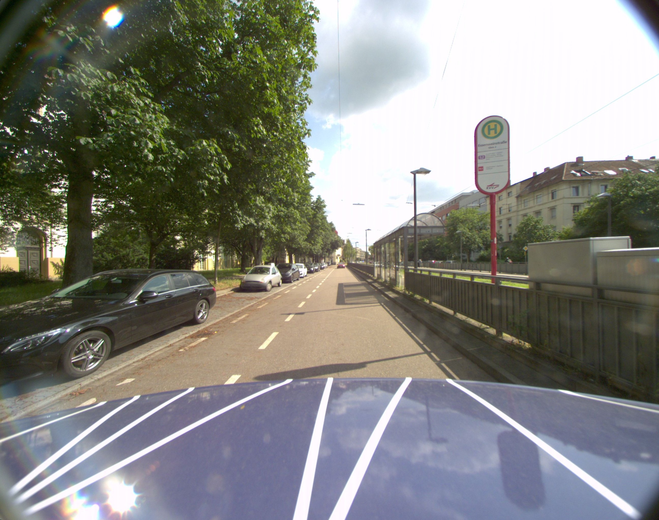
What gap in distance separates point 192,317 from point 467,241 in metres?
45.9

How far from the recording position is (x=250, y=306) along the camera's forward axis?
9294 mm

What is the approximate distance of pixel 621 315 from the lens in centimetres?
207

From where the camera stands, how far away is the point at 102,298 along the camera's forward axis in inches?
201

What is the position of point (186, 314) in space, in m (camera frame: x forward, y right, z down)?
(5.59, -3.47, 1.25)

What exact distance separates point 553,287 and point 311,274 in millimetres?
29104

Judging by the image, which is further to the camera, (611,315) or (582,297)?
(582,297)

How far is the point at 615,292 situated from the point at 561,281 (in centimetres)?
51

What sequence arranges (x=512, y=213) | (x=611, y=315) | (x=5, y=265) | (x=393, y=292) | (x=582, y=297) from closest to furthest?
(x=611, y=315) → (x=582, y=297) → (x=393, y=292) → (x=5, y=265) → (x=512, y=213)

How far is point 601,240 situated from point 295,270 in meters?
29.9

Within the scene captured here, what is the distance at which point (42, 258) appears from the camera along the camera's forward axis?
68.5 feet

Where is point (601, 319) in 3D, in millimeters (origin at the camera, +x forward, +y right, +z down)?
(2164, 2533, 534)

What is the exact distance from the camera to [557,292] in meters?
2.69

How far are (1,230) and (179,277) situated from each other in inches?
798

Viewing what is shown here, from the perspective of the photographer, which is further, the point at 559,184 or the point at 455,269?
the point at 559,184

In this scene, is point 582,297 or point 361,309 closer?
point 582,297

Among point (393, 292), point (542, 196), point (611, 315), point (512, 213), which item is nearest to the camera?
point (611, 315)

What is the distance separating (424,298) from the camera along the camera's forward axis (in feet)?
22.7

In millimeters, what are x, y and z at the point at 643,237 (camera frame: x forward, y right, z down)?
(19483, 26322, -2124)

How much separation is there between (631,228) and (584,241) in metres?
5.86

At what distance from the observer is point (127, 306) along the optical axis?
4.18 metres

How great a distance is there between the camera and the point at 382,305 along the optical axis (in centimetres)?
852

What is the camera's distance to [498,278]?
13.0 ft
